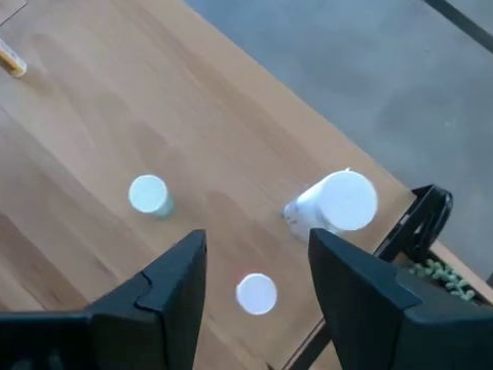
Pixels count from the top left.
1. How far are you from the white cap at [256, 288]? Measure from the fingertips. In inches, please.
~4.9 inches
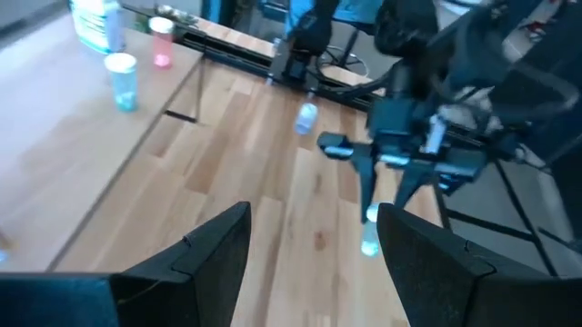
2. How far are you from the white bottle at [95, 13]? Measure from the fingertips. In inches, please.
~15.9 inches
